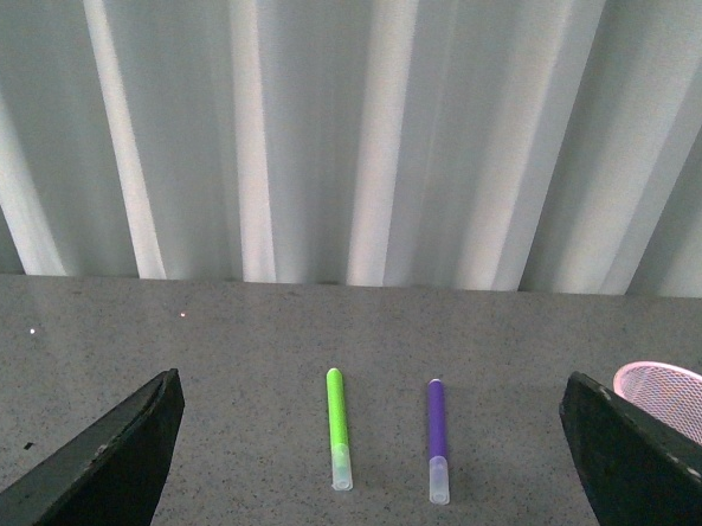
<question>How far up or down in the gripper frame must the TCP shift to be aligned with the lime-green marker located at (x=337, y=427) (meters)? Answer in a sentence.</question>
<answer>Viewed through the wrist-mounted camera, the lime-green marker located at (x=337, y=427) is displaced vertically from the gripper's boresight by 0.253 m down.</answer>
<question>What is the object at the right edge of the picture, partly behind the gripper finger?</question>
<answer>It is a pink basket with a mesh-like pattern, only partly in view.</answer>
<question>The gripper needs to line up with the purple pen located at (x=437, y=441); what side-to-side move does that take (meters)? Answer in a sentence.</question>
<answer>The lateral shift required before the jaws line up with the purple pen located at (x=437, y=441) is 0.093 m to the right.</answer>
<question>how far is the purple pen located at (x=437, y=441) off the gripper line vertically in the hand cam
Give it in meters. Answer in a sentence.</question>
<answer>The gripper-frame vertical offset from the gripper line to the purple pen located at (x=437, y=441) comes out to 0.259 m down.</answer>
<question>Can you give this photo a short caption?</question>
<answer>Gripper above two markers on a table</answer>
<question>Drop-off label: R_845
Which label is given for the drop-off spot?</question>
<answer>R_845</answer>
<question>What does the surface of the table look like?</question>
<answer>It is dark grey with fine speckles all over.</answer>
